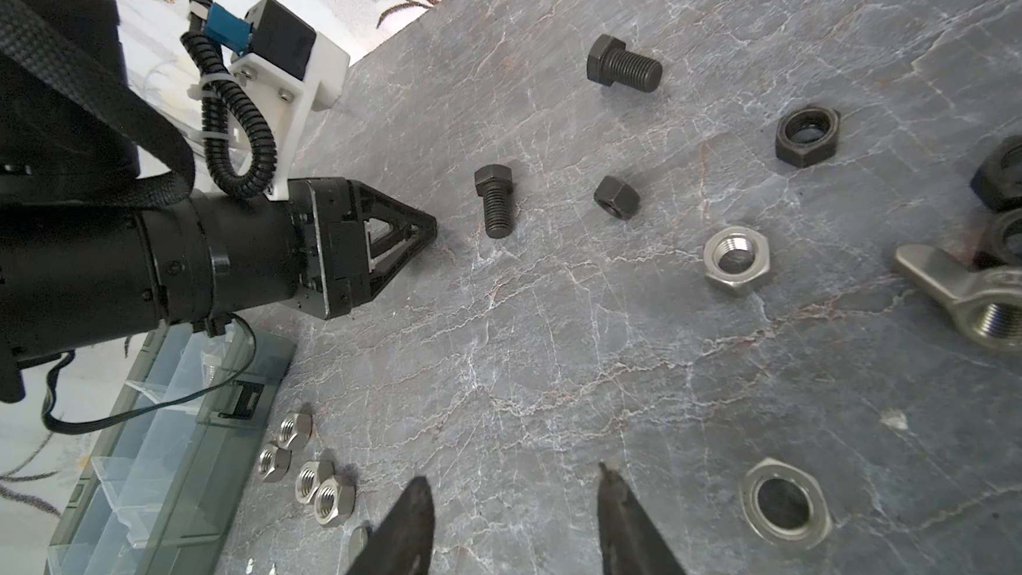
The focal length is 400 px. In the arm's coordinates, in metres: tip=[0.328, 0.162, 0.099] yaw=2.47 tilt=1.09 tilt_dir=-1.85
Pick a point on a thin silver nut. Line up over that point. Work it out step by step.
Thin silver nut: at (318, 470)
Where the gripper would land: (638, 498)
Gap right in the image ≈ -0.203 m
Gap up in the image ≈ 0.016 m
Image right, in the arm's axes = (cos(yaw), sin(yaw)) = (cos(2.47), sin(2.47)) = (-0.783, 0.622)
Image up, in the arm's axes = (-sin(yaw), cos(yaw)) = (-0.622, -0.783)
Move = gap right × image right + gap up × image up = -0.203 × (-0.783, 0.622) + 0.016 × (-0.622, -0.783) = (0.149, -0.139) m
Target = tip + move = (0.328, 0.162) + (0.149, -0.139) = (0.477, 0.023) m
Distance to move = √(0.149² + (-0.139)²) = 0.204 m
Already lined up (within 0.02 m)? 0.204 ≥ 0.02, so no
